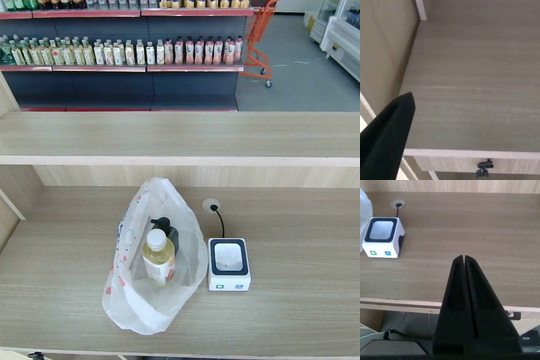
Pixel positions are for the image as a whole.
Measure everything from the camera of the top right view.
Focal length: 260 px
[INFO] point column 504, row 150 vs point column 433, row 167 closest: point column 504, row 150
[INFO] depth of point column 443, row 17 (millimeters): 648
[INFO] point column 480, row 115 depth value (millimeters): 468
[INFO] estimated 3D distance, point column 486, row 130 to point column 504, row 150 (millimeters): 47
[INFO] point column 505, row 14 range from camera (millimeters): 637
[INFO] more distant of point column 486, row 130 / point column 410, row 49: point column 410, row 49
[INFO] point column 443, row 17 / point column 410, row 49 distance (millimeters): 115
